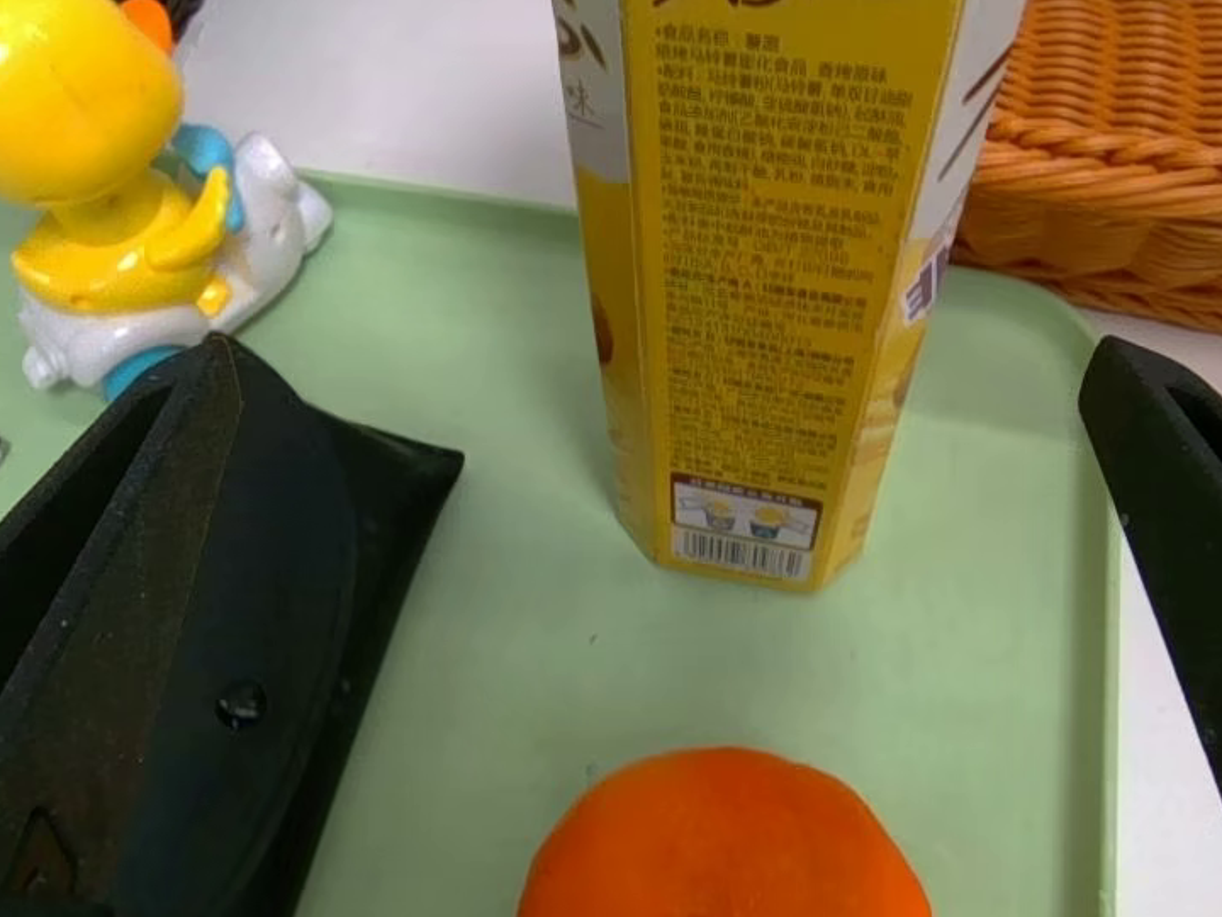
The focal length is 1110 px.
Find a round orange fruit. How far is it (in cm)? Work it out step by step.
Pixel: (723, 892)
Opposite edges: (527, 876), (919, 879)
Size in pixels = √((919 − 527)² + (879 − 876)²) = 392 px
Physical size ≈ 6.4 cm
Distance = focal length × physical size / size in pixels = 1110 × 6.4 / 392 = 18.1 cm
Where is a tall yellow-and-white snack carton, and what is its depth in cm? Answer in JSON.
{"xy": [773, 194], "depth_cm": 15.2}
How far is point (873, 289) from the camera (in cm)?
16.3
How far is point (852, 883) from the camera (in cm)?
17.1
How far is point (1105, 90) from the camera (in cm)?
33.1
